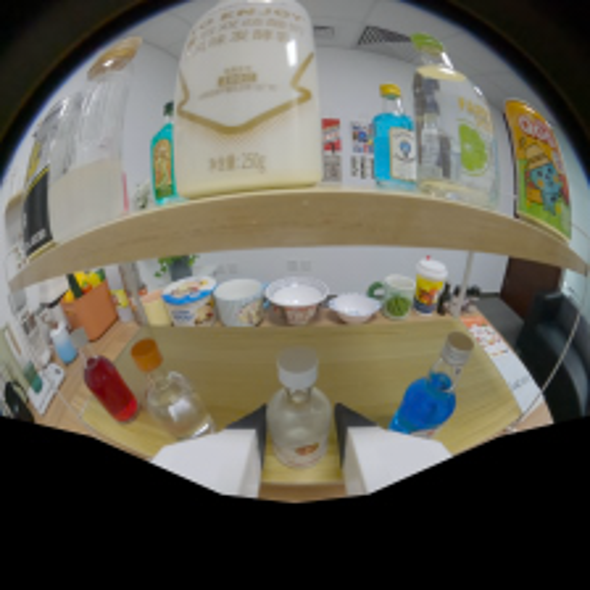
> Report the depth value at the spot at pixel [462, 383].
Options: 18 centimeters | 31 centimeters | 52 centimeters
18 centimeters
> Can you tell me whether the spot at pixel [480, 285] or the spot at pixel [291, 367] is closer to the camera?
Options: the spot at pixel [291, 367] | the spot at pixel [480, 285]
the spot at pixel [291, 367]
> The spot at pixel [354, 269]: more than 400 centimeters from the lens or not?
Options: Yes | No
No
> Measure the straight-line distance from the spot at pixel [291, 367] to the spot at pixel [480, 285].
Options: 290 centimeters | 156 centimeters
290 centimeters
